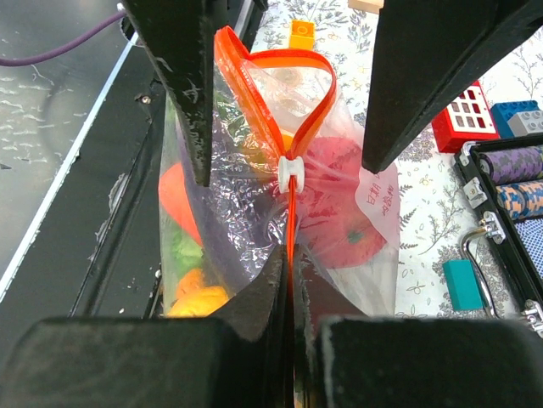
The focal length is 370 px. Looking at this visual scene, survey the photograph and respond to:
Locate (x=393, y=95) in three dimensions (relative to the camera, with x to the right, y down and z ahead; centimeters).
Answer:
(4.6, -4.1, 13.7)

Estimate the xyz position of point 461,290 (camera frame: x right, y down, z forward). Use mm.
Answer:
(191, 86, 355)

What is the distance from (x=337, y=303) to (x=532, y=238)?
38.7 cm

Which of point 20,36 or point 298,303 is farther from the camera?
point 20,36

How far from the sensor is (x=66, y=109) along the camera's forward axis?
1.366 feet

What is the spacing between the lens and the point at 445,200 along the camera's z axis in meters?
0.415

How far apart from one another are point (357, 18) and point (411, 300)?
0.415 metres

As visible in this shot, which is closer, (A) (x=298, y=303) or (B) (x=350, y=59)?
(A) (x=298, y=303)

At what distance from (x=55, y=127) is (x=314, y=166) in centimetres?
34.8

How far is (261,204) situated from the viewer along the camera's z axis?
6.40 inches

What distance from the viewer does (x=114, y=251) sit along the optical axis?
353 mm

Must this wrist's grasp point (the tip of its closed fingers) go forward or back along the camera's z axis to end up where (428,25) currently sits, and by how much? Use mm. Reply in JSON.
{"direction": "back", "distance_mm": 35}

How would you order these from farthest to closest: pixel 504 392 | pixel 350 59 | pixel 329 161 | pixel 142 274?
pixel 350 59
pixel 142 274
pixel 329 161
pixel 504 392

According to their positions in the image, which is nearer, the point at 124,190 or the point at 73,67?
the point at 124,190

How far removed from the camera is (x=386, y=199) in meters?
0.186

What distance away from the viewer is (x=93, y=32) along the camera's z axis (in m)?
0.461

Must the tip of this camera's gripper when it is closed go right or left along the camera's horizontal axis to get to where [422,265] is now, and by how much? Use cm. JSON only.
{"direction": "right", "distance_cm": 15.1}

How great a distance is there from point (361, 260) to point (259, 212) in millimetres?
57

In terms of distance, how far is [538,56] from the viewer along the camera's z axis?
1.798ft

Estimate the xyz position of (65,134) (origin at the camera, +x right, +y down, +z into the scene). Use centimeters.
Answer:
(-21.8, -7.3, 40.1)

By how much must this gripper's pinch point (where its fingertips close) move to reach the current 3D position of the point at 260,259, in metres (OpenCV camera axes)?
(-0.013, 0.003, 0.005)

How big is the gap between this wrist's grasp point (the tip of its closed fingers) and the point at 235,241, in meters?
0.027

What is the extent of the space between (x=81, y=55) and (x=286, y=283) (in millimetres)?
463

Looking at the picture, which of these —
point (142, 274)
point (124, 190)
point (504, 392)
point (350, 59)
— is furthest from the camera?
point (350, 59)

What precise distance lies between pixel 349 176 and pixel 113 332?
0.156 metres

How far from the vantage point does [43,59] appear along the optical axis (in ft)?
1.449

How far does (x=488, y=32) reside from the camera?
95mm
